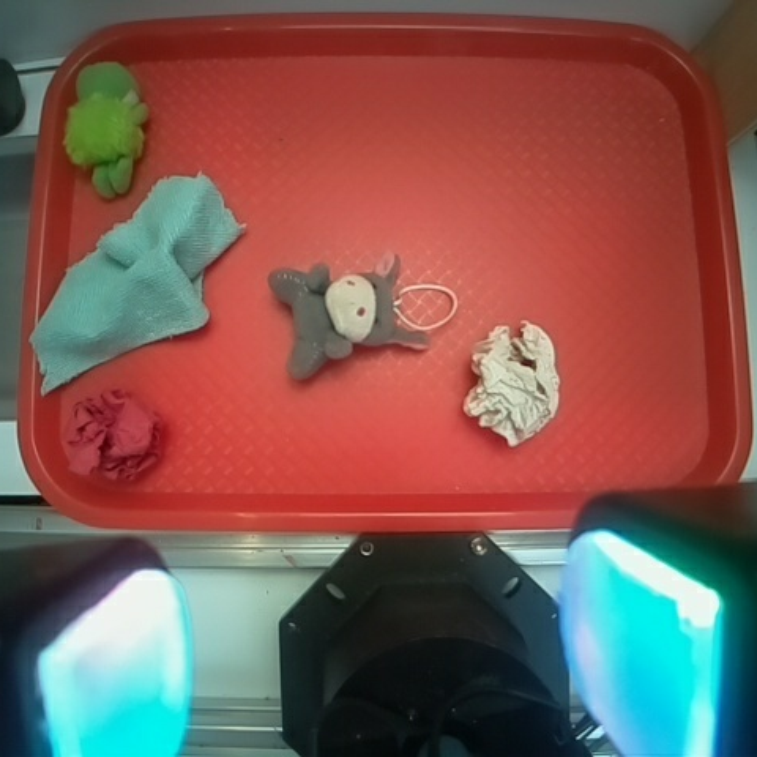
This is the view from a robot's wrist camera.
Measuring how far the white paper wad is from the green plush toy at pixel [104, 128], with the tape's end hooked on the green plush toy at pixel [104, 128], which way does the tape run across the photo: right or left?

Right.

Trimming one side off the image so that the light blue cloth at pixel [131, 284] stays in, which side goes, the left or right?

Right.

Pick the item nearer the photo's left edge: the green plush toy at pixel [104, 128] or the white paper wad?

The green plush toy.

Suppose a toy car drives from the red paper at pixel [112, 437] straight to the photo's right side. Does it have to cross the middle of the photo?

Yes.

